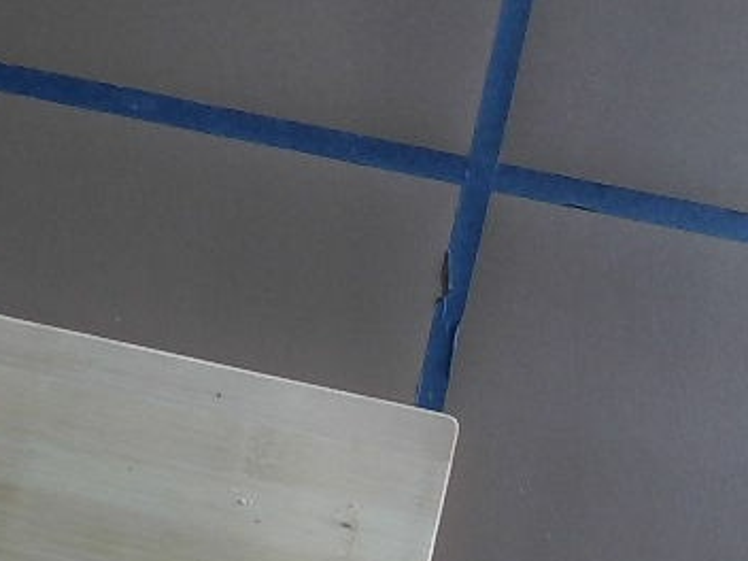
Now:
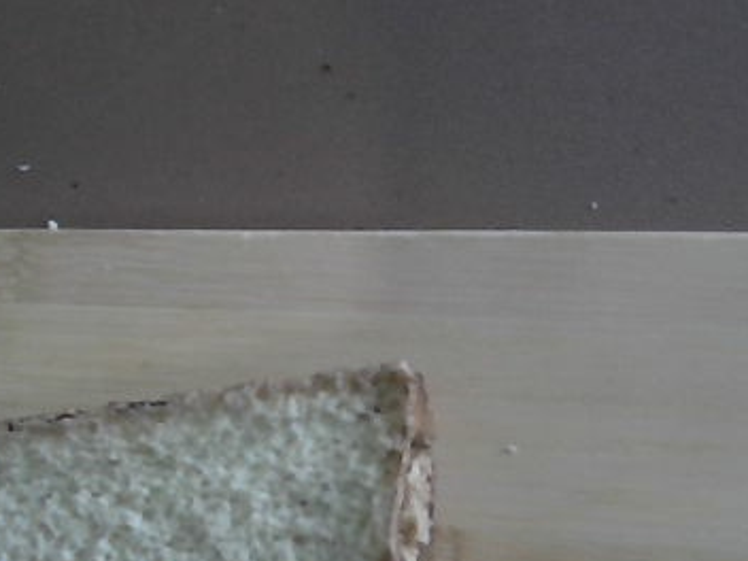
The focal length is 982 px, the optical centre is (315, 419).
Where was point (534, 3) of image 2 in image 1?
out of view
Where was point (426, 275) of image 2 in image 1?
out of view
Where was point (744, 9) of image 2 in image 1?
[21, 186]
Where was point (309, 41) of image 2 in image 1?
out of view
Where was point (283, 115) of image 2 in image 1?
out of view
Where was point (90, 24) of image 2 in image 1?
out of view
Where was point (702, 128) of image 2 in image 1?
out of view
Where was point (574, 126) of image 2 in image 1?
out of view
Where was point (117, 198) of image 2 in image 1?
out of view
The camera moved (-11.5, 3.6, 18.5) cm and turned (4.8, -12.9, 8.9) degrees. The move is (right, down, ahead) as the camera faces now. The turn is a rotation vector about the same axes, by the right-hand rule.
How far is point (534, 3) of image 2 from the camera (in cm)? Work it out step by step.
In image 1: out of view, so can't triangulate
Estimated depth ≈ 19.7 cm
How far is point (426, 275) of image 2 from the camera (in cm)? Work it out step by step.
In image 1: out of view, so can't triangulate
Estimated depth ≈ 18.7 cm
